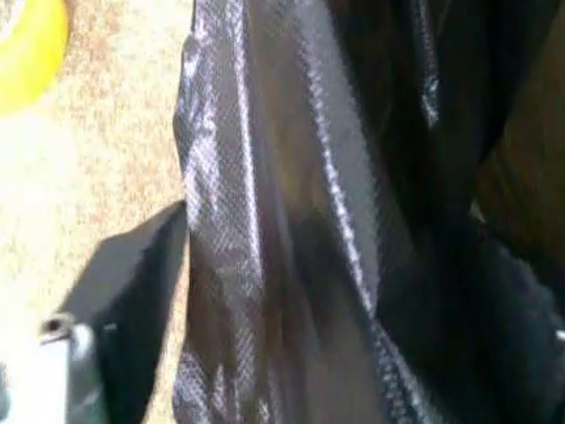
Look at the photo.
From where this photo was taken, how far away is the point at (55, 123)? About 35.7cm.
How far into the scene is the point at (4, 128), counting from the camera? About 35.1cm.
Is the separation between the point at (56, 113) and the camera under 60cm? Reply YES or NO. YES.
